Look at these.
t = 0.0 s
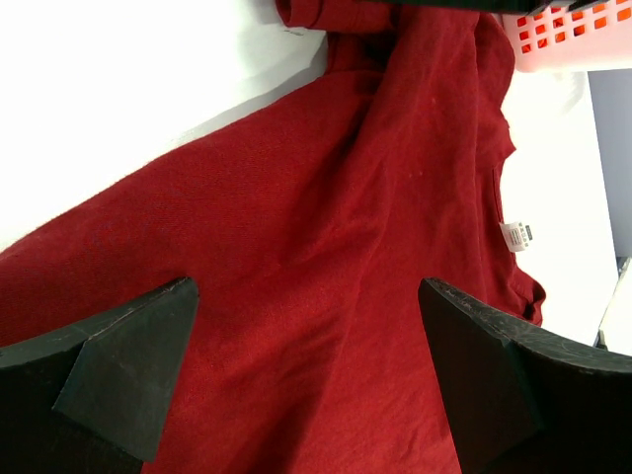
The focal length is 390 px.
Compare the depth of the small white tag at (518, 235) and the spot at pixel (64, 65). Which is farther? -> the small white tag at (518, 235)
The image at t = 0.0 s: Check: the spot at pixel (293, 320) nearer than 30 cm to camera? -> yes
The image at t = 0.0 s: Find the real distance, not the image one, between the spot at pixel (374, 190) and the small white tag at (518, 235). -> ~16.8 cm
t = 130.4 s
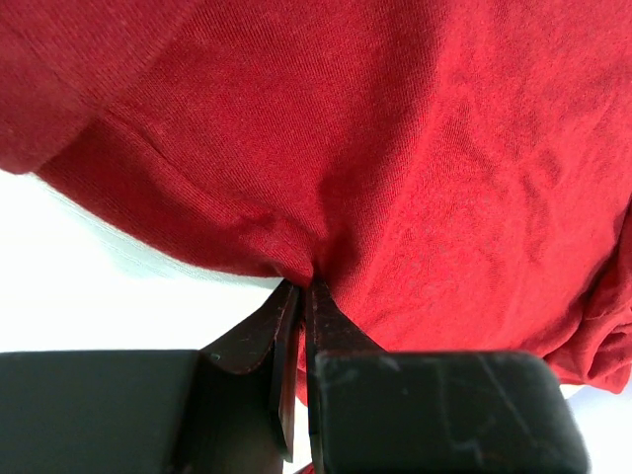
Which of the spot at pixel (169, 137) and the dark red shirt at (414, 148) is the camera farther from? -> the dark red shirt at (414, 148)
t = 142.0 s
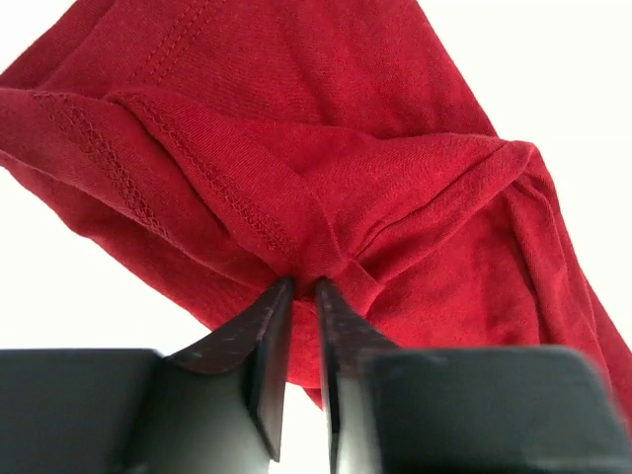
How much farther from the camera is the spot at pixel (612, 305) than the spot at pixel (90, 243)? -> ~7.9 cm
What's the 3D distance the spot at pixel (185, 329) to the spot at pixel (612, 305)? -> ~24.4 cm
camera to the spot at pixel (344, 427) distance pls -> ~5.6 cm
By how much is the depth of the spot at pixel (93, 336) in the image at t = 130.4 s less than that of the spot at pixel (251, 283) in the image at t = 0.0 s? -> 3.2 cm
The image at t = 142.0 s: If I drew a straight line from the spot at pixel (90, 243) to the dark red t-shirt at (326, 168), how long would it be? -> ~9.8 cm
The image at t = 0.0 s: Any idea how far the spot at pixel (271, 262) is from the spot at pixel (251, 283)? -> ~1.3 cm
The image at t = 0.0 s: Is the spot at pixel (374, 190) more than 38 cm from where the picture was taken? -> no
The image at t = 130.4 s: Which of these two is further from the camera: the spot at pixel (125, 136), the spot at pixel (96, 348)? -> the spot at pixel (96, 348)
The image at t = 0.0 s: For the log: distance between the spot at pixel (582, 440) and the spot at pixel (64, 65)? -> ~16.7 cm
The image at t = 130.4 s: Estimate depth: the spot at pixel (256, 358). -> ~7.3 cm
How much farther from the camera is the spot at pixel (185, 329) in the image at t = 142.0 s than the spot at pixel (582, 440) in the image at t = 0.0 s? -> 11.2 cm
